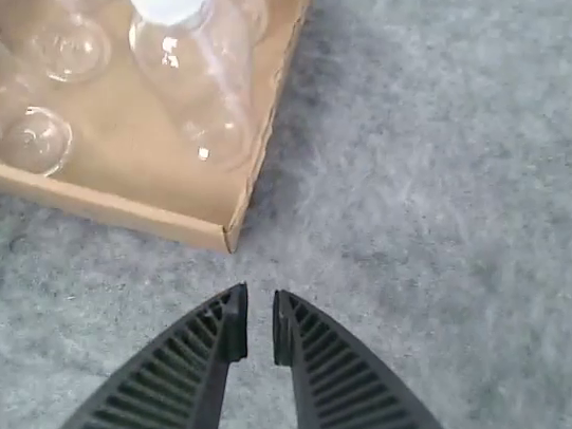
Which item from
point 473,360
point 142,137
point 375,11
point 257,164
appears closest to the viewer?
point 257,164

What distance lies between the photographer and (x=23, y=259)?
230mm

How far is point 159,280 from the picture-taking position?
0.751 ft

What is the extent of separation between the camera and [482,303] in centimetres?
22.9

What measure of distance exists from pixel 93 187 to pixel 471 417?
8.27 inches

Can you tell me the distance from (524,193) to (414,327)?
93mm

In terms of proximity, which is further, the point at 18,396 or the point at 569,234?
the point at 569,234

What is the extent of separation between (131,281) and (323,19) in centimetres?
17.7

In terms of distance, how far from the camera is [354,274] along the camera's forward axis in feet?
0.76

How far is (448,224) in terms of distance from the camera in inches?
9.48

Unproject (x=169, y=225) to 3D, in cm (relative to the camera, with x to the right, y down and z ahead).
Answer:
(-4.5, 0.4, 18.6)

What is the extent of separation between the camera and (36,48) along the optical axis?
0.26 metres

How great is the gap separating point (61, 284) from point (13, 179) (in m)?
0.06

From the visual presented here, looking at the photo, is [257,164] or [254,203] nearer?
[257,164]

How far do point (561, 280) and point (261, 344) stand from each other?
152mm

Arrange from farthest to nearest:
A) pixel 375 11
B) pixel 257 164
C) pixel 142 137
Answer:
pixel 375 11
pixel 142 137
pixel 257 164

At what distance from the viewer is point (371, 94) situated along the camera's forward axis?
26.1 cm

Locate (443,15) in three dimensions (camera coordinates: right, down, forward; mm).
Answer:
(91, -116, 279)

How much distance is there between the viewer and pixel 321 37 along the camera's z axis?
271mm

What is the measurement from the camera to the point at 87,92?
25.5 cm

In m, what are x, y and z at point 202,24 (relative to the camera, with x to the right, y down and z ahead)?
(-0.026, -0.058, 0.149)

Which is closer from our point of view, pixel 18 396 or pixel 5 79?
pixel 18 396
